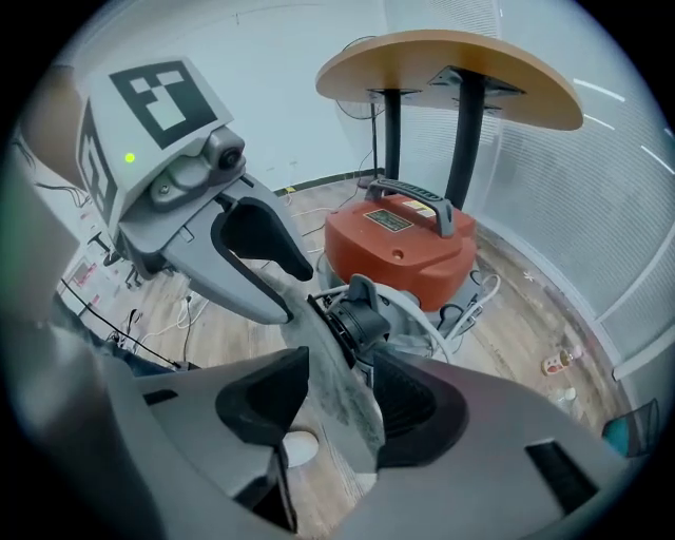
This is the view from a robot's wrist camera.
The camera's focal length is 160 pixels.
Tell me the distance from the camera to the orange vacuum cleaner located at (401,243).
Approximately 16.7 centimetres.
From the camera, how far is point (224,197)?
Looks like 9.5 centimetres.
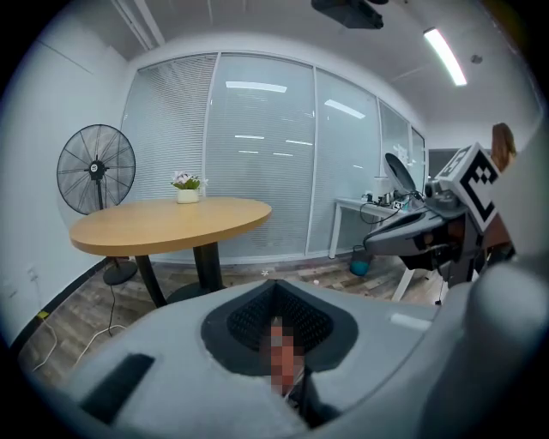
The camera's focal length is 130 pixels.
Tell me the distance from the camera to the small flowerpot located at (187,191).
Approximately 62.8 centimetres.
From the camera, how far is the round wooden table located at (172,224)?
Looks like 29.4 centimetres.
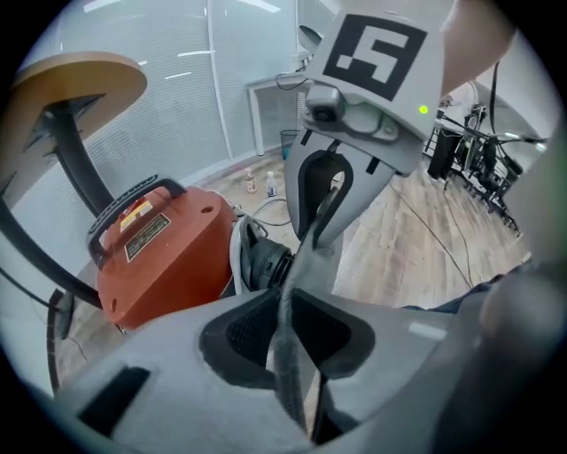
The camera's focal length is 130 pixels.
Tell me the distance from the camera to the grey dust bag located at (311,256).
Approximately 13.0 centimetres.
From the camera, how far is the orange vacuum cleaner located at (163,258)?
Looks like 8.2 centimetres.
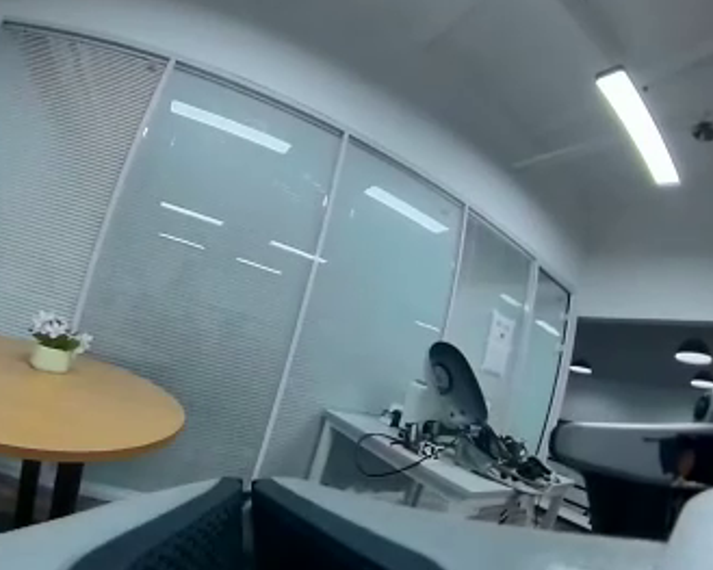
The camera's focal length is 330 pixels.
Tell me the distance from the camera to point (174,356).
Approximately 136.4 centimetres.
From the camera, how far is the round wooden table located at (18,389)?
Looks like 48.1 centimetres.
